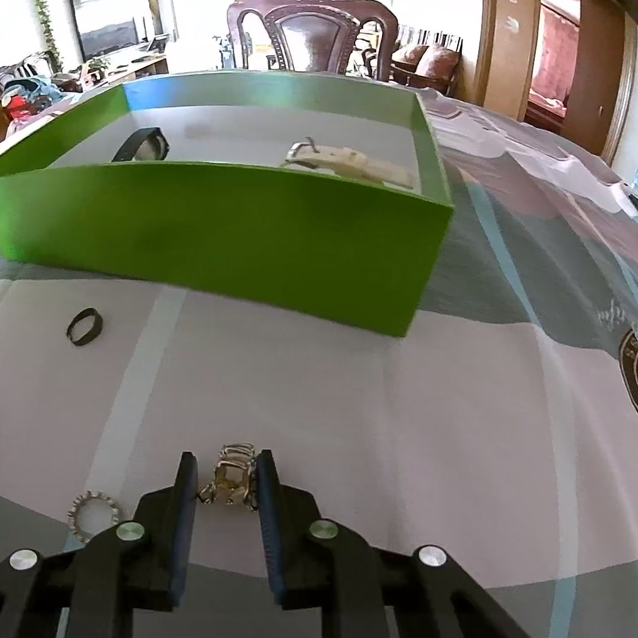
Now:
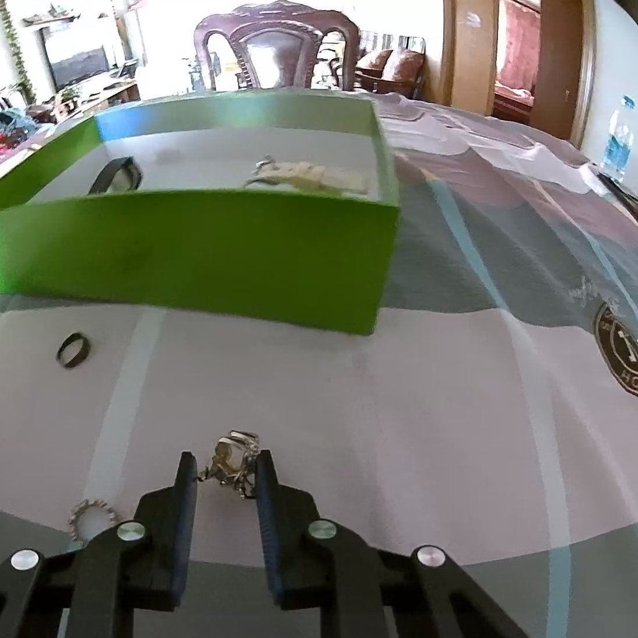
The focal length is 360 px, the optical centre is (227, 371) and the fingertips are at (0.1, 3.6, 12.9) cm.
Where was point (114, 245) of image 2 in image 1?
[137, 218]
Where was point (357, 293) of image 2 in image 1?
[394, 292]
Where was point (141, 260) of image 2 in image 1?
[164, 236]
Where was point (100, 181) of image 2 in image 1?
[124, 149]
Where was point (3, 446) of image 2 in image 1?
[5, 425]
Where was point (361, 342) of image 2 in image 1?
[392, 345]
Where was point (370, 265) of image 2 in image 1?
[414, 265]
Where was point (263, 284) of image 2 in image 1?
[296, 273]
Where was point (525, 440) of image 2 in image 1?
[545, 463]
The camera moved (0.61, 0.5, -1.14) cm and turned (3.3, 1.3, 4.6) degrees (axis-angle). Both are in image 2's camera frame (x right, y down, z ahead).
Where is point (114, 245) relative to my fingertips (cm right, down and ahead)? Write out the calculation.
Same point in image 1: (137, 218)
Lens distortion: too large to triangulate
Depth by eye ≈ 16.4 cm
Right of the camera ≈ -5.6 cm
Down from the camera ≈ -6.2 cm
From the fingertips = (right, down, depth) − fingertips = (-5.6, -6.2, 16.4) − (0.1, 3.6, 12.9) = (-5.7, -9.8, 3.5) cm
Would closing now pinch that exact spot? no
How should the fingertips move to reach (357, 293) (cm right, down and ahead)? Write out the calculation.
Same point in image 1: (394, 292)
Lens distortion: too large to triangulate
Depth by eye ≈ 14.8 cm
Right of the camera ≈ 5.7 cm
Down from the camera ≈ -3.4 cm
From the fingertips = (right, down, depth) − fingertips = (5.7, -3.4, 14.8) − (0.1, 3.6, 12.9) = (5.6, -7.0, 1.9) cm
Would closing now pinch that exact spot? no
